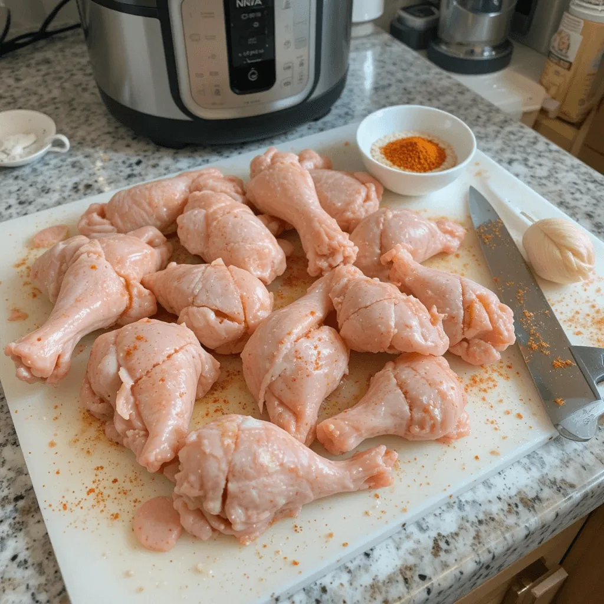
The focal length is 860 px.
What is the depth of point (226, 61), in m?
0.64
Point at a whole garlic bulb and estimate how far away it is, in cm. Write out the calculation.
Pixel: (559, 250)
Edge pixels: (527, 228), (590, 272)
Size in pixels = √((590 − 527)² + (272 − 228)²) = 77 px
Actual size ≈ 5.3 cm
Depth = focal length × actual size / size in pixels = 860 × 5.3 / 77 = 59.2 cm
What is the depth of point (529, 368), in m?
0.56
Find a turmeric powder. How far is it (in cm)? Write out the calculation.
Pixel: (414, 154)
Edge pixels: (380, 150), (446, 157)
Size in pixels = √((446 − 380)² + (157 − 150)²) = 66 px
Actual size ≈ 5.2 cm
Depth = focal length × actual size / size in pixels = 860 × 5.2 / 66 = 67.8 cm
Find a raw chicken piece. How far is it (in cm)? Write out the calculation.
Pixel: (261, 476)
Edge pixels: (176, 485), (393, 463)
Size in pixels = √((393 − 176)² + (485 − 463)²) = 218 px
Actual size ≈ 12.4 cm
Depth = focal length × actual size / size in pixels = 860 × 12.4 / 218 = 48.9 cm
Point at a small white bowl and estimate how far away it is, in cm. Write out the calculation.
Pixel: (419, 125)
Edge pixels: (356, 140), (475, 151)
Size in pixels = √((475 − 356)² + (151 − 140)²) = 120 px
Actual size ≈ 9.5 cm
Depth = focal length × actual size / size in pixels = 860 × 9.5 / 120 = 68.1 cm
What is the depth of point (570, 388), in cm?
54.3
